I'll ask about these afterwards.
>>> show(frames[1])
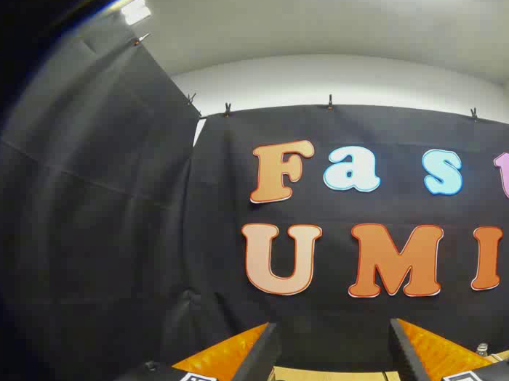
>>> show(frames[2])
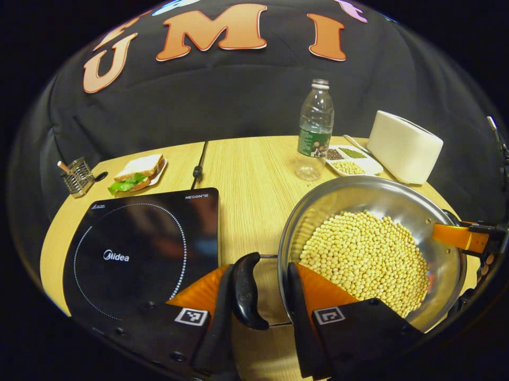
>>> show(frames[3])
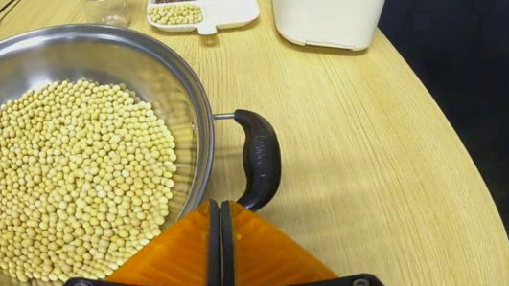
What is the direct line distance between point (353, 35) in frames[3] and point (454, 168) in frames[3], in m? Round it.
The distance from point (353, 35) in frames[3] to point (454, 168) in frames[3] is 0.19 meters.
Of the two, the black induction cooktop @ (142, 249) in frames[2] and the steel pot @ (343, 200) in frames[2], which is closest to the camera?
Out of the black induction cooktop @ (142, 249) in frames[2] and the steel pot @ (343, 200) in frames[2], closest to the camera is the black induction cooktop.
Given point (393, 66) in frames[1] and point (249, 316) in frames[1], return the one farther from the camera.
Of point (393, 66) in frames[1] and point (249, 316) in frames[1], the one farther from the camera is point (393, 66) in frames[1].
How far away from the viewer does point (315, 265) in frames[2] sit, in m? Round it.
Relative to the camera, point (315, 265) in frames[2] sits at a depth of 0.17 meters.
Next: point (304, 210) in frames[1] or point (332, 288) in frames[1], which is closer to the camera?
Measured from the camera, the closer of point (304, 210) in frames[1] and point (332, 288) in frames[1] is point (332, 288) in frames[1].
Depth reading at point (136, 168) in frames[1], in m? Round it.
The range from the camera to point (136, 168) in frames[1] is 0.71 meters.
